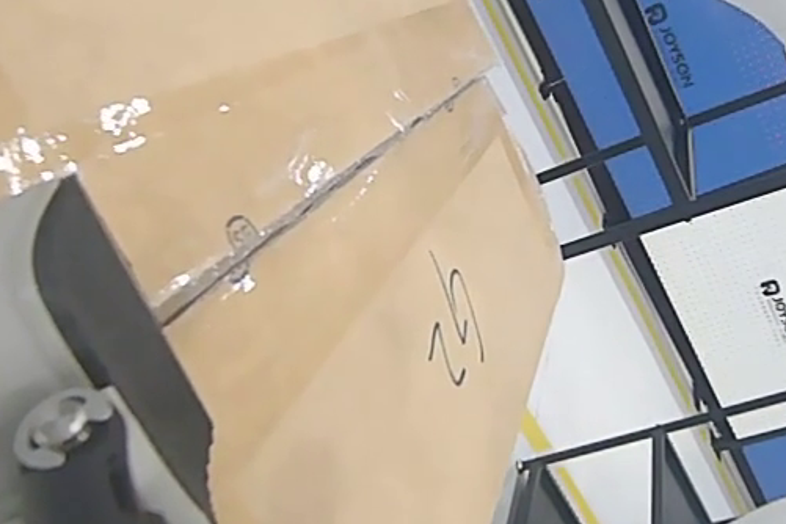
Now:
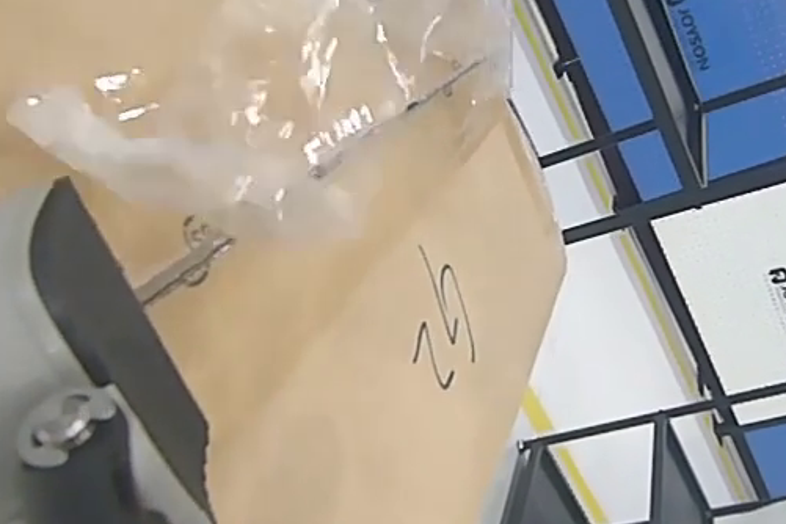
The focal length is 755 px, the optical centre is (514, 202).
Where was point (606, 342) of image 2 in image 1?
[600, 359]
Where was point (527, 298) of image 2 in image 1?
[531, 304]
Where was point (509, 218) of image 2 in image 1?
[510, 228]
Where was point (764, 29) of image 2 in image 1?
[745, 44]
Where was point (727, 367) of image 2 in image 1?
[721, 380]
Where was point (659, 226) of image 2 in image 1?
[649, 241]
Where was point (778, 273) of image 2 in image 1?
[769, 286]
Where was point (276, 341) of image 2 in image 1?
[308, 334]
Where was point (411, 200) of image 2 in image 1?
[420, 208]
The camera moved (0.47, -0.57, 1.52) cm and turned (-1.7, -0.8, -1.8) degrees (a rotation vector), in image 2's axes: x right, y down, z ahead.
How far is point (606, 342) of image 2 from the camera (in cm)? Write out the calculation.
Match in image 1: (600, 359)
Lens distortion: small
Without the rotation = (600, 359) rotated by (1.7, 0.8, 1.8) degrees = (606, 339)
Parallax in y = 339 - 342 = -3 px, too small to triangulate
Depth by eye ~ 282.0 cm
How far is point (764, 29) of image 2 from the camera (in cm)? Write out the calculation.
Match in image 1: (745, 44)
Lens distortion: small
Without the rotation = (745, 44) rotated by (1.7, 0.8, 1.8) degrees = (763, 27)
Parallax in y = 27 - 29 = -2 px, too small to triangulate
Depth by eye ~ 303.4 cm
